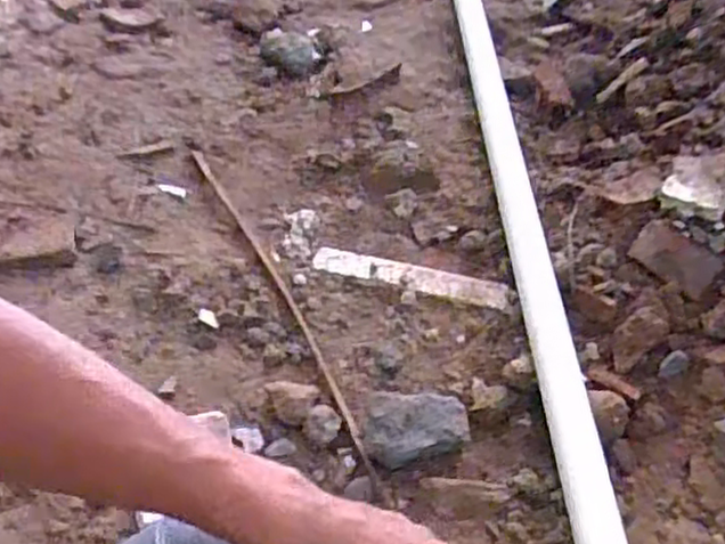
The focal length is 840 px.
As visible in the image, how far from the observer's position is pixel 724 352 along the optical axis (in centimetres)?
60.4

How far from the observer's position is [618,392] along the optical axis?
0.61m

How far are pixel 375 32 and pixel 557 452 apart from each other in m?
0.61

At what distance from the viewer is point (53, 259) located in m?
0.76

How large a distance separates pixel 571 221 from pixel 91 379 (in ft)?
1.59

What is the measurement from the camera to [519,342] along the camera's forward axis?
0.67 m

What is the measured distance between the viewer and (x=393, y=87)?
0.92m

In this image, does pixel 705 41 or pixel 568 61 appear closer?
pixel 705 41

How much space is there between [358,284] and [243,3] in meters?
0.54

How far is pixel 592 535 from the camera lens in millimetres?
553

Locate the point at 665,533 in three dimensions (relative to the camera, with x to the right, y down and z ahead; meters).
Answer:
(0.201, 0.174, 0.544)

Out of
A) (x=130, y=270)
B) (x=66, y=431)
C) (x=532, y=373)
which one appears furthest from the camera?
(x=130, y=270)

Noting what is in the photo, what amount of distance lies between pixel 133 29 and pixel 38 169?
287 mm

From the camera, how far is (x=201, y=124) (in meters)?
0.90

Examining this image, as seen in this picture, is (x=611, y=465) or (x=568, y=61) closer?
(x=611, y=465)

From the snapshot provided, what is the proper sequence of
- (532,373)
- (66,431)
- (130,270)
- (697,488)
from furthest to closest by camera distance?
(130,270) → (532,373) → (697,488) → (66,431)

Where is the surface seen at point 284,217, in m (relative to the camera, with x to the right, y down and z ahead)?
(-0.074, -0.052, 0.808)

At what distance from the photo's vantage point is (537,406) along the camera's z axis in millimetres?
630

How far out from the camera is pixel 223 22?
1048 millimetres

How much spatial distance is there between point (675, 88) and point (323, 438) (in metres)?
0.49

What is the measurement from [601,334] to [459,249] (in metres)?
0.16

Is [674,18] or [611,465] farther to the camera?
[674,18]

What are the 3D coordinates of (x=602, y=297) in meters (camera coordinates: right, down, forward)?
(0.193, 0.020, 0.663)
